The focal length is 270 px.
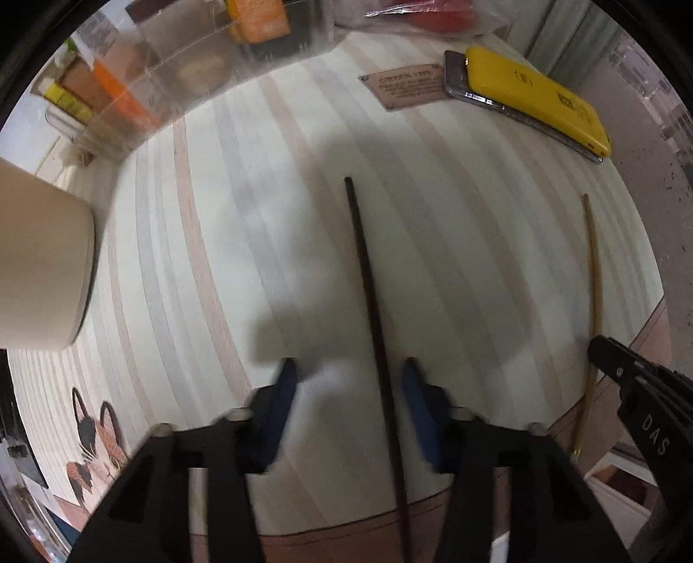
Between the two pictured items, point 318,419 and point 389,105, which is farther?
point 389,105

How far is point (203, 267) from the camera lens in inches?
5.86

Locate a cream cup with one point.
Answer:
(39, 259)

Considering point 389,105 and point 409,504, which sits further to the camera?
point 389,105

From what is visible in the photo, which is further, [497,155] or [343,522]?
[497,155]

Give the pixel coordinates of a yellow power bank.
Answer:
[537, 100]

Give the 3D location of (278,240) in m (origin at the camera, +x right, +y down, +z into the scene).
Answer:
(-0.041, -0.031, 0.149)

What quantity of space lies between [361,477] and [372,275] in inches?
4.68

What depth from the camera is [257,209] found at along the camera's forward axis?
0.497 ft

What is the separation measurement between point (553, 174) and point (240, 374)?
0.26m

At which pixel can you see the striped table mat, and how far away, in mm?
(243, 216), 152 mm

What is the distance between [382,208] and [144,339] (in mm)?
183

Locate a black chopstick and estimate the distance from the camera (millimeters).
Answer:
(368, 277), 141 millimeters

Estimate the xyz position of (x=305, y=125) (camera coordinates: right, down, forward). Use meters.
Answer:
(-0.031, -0.118, 0.158)

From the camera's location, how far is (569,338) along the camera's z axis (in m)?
0.13

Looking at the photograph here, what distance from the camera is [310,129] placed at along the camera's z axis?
0.517 feet

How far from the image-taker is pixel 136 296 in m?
0.15

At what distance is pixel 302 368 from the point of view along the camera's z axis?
140mm

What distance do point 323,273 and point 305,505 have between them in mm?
147

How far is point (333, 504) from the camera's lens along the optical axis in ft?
0.42

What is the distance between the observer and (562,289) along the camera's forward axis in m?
0.14
